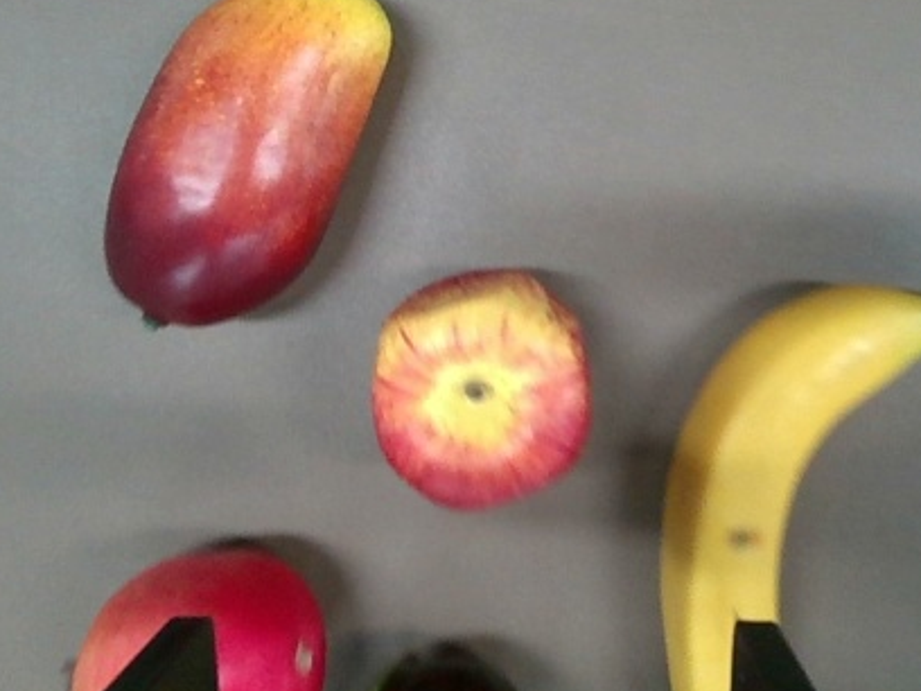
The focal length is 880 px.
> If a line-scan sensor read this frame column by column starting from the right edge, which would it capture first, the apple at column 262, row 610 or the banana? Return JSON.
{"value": "the banana"}
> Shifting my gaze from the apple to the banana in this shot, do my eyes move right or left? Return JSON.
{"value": "right"}
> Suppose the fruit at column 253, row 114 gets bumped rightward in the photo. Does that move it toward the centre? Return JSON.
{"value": "yes"}
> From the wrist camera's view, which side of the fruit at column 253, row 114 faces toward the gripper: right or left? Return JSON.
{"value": "right"}
